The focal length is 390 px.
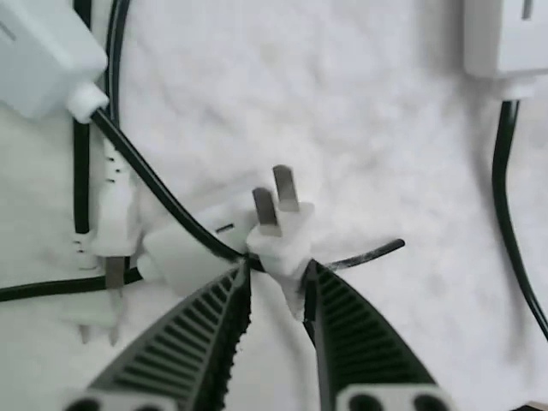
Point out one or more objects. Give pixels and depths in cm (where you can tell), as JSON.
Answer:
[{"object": "white adapter", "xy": [39, 55], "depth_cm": 11.8}, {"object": "outlet socket", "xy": [504, 39], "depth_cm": 11.4}, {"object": "white plug", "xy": [283, 235]}]

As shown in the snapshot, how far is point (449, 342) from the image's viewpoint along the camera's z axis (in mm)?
178

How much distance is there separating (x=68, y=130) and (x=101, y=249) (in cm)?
4.6

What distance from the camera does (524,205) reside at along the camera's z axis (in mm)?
153

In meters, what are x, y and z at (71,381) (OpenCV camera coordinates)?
(-0.099, 0.085, 0.188)

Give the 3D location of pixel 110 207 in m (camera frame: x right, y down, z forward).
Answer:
(-0.061, 0.000, 0.143)

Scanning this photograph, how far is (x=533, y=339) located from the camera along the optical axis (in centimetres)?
17.6

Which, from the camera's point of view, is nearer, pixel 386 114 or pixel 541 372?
pixel 386 114

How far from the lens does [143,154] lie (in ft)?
0.48

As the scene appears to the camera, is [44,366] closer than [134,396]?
No

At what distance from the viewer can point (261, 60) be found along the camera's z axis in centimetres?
13.4

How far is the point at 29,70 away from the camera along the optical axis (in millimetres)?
121

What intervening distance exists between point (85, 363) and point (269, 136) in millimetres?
140

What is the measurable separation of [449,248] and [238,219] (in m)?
0.09

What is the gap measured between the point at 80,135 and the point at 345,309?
0.362ft

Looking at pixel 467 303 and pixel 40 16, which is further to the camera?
pixel 467 303

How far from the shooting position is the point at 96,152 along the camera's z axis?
145 mm

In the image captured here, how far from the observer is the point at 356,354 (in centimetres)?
8.9
